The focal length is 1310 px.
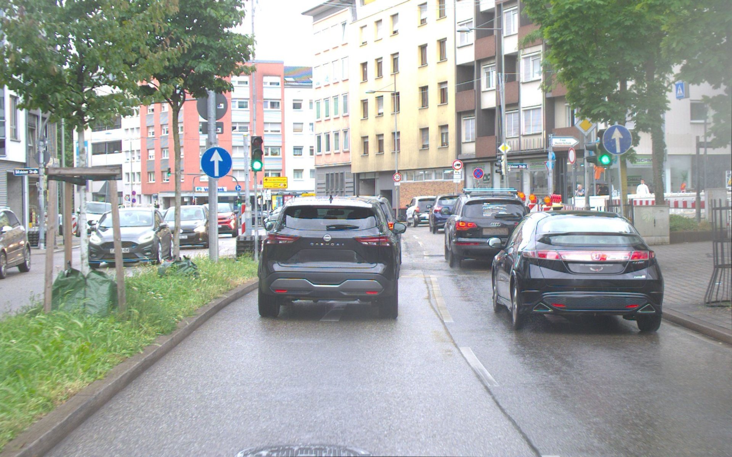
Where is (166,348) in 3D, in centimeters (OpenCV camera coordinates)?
(-186, 118, 1237)

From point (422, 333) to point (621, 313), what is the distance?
90.8 inches

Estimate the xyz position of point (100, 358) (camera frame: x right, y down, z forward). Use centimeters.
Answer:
(-210, 107, 1042)

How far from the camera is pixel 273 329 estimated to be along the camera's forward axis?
15.6m

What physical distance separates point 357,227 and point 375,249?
0.35 m

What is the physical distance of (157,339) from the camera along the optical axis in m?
12.8

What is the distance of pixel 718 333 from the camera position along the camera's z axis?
599 inches

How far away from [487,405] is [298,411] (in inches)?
59.1

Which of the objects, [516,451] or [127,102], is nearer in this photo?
[516,451]

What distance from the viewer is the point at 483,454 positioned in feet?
26.0

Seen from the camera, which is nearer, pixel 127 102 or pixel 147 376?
pixel 147 376

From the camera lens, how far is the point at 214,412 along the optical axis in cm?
941

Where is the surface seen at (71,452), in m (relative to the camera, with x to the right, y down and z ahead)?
(-1.76, 1.37, 7.86)

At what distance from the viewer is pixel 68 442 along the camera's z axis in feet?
26.2

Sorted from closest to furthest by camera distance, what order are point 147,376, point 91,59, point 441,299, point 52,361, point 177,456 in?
point 177,456 → point 52,361 → point 147,376 → point 91,59 → point 441,299

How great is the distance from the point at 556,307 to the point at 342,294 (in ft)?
9.22

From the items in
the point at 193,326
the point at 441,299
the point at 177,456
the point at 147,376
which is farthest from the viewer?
the point at 441,299

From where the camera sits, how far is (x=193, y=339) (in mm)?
13924

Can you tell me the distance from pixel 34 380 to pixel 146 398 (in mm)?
1037

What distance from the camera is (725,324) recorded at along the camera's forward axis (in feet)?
51.7

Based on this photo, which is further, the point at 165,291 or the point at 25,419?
the point at 165,291

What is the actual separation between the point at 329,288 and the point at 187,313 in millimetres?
1872

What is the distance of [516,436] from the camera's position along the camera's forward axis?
8.52 m
